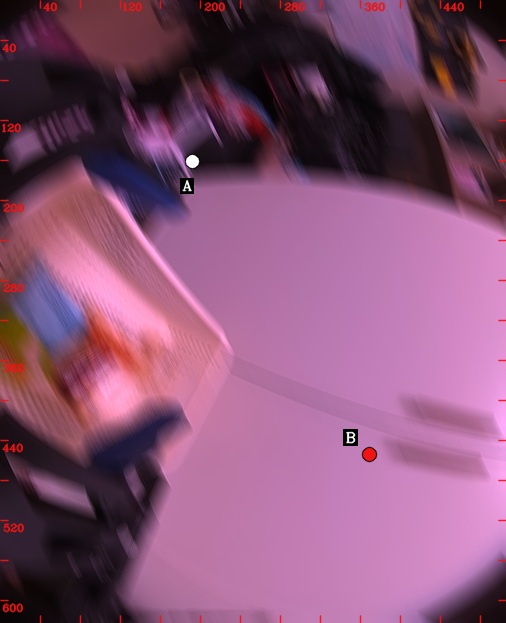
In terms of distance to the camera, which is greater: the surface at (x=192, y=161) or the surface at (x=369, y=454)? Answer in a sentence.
It's the surface at (x=192, y=161).

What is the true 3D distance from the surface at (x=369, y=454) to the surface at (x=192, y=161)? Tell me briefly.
Around 847 mm, point to point.

